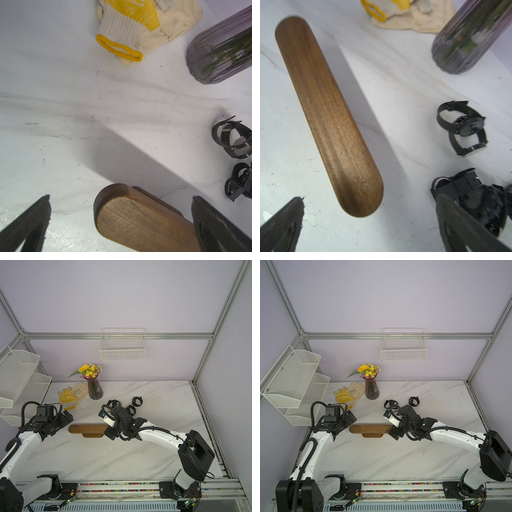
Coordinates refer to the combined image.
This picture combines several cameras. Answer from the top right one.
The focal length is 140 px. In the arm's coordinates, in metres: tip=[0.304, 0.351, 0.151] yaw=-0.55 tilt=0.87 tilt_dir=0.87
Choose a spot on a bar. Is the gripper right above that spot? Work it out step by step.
Bar: pixel (326, 113)
Going straight down, the gripper lands at: (360, 198)
Gap right in the image ~ -0.042 m
Gap up in the image ~ 0.081 m
Image right, in the arm's axes = (cos(yaw), sin(yaw)) = (cos(-0.55), sin(-0.55)) = (0.853, -0.523)
Image up, in the arm's axes = (-sin(yaw), cos(yaw)) = (0.523, 0.853)
Move = gap right * image right + gap up * image up = -0.042 * (0.853, -0.523) + 0.081 * (0.523, 0.853) = (0.007, 0.091) m
New position = tip + move = (0.304, 0.351) + (0.007, 0.091) = (0.311, 0.442) m
Distance to move = sqrt(0.007**2 + 0.091**2) = 0.091 m
Lined up (within 0.02 m)? 0.091 >= 0.02, so no
